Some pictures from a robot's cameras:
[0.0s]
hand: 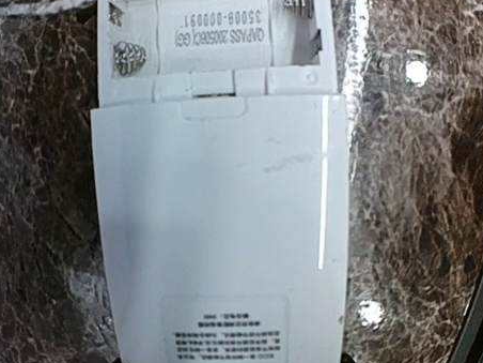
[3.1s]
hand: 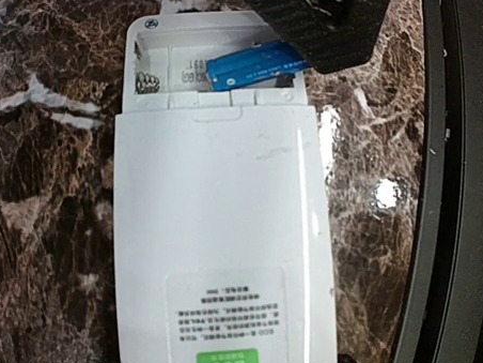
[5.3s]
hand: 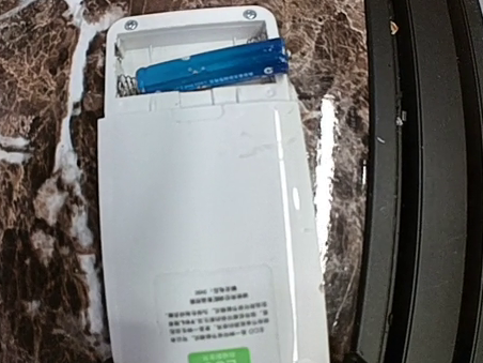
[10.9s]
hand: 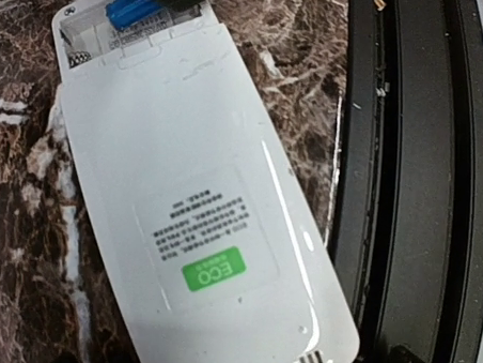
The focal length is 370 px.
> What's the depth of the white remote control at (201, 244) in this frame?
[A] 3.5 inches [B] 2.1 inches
[A]
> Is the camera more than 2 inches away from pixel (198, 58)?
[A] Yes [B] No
[A]
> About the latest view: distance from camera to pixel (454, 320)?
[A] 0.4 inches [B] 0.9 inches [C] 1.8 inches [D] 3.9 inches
[D]
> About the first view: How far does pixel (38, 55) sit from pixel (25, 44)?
0.2 inches.
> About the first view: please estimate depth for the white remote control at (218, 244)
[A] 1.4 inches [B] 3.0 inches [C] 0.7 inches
[B]
